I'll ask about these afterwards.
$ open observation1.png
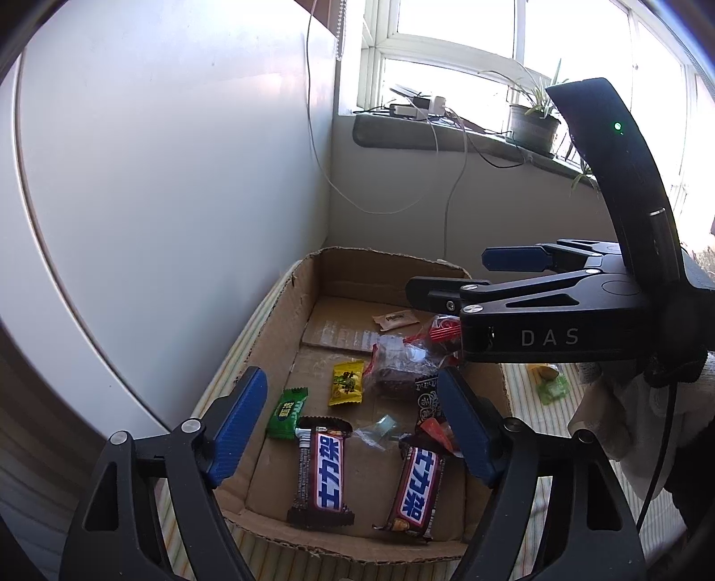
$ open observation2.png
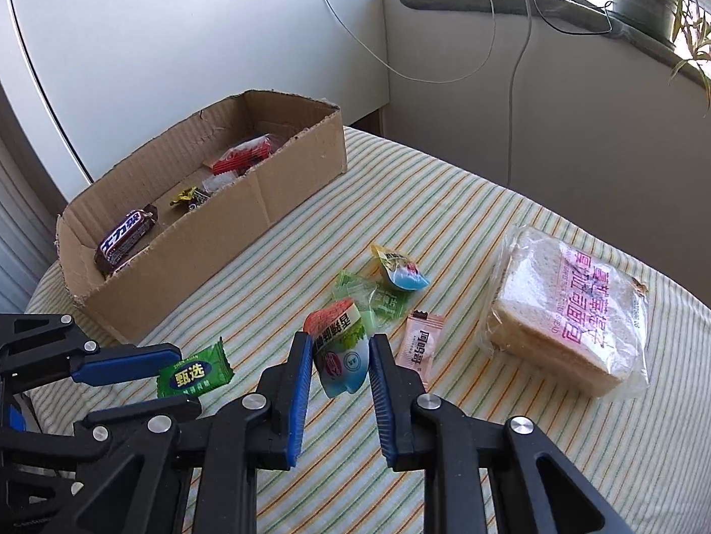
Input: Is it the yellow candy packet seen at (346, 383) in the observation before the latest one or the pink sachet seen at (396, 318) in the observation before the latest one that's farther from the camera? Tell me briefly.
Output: the pink sachet
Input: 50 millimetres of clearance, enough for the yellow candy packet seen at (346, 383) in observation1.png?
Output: Yes.
